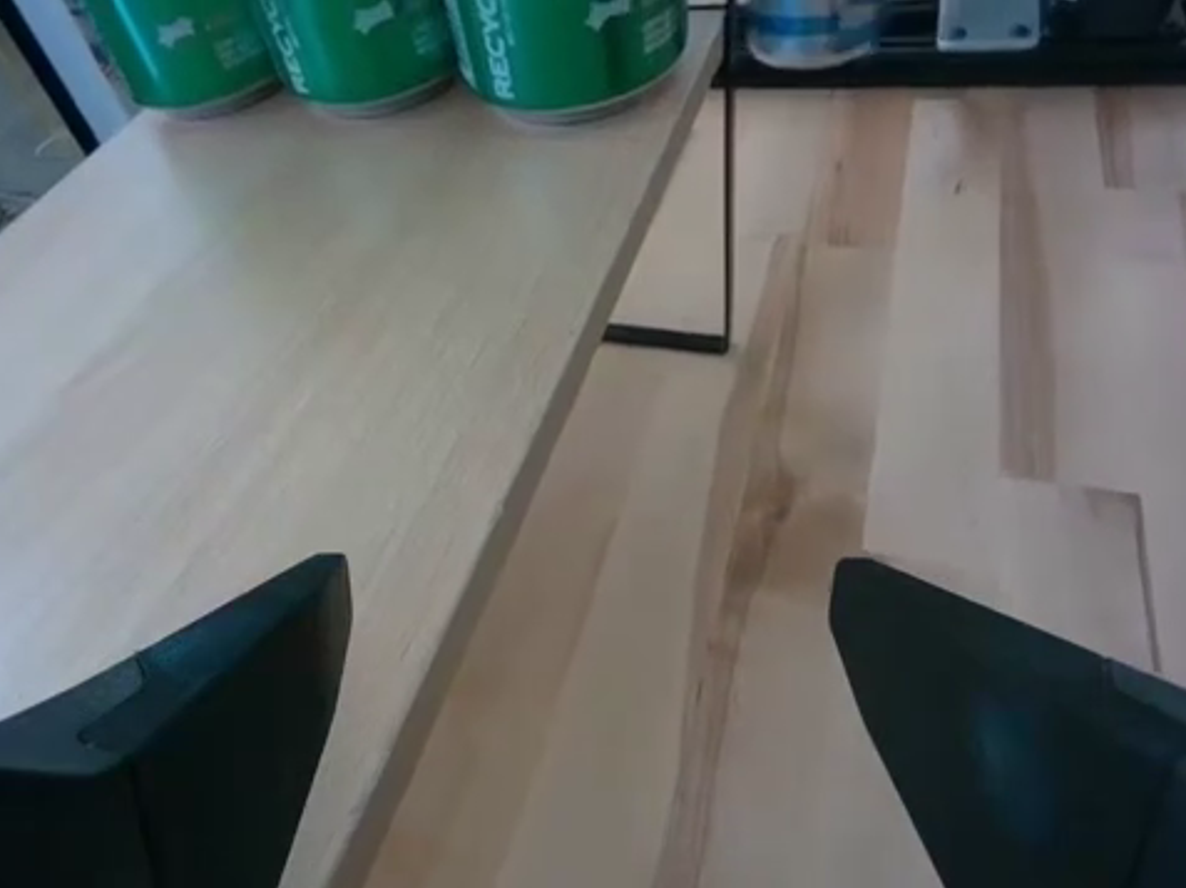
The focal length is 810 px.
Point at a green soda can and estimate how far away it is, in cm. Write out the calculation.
Position in the image: (359, 43)
Endpoints: (274, 55), (451, 55)
Apparent size = 451 - 274 = 177 px
Real size ≈ 5.4 cm
Depth = focal length * real size / apparent size = 810 * 5.4 / 177 = 24.7 cm
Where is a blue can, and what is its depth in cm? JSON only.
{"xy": [814, 31], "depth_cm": 31.0}
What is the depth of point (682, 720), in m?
0.260
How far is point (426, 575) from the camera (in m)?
0.139
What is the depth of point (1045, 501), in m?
0.284
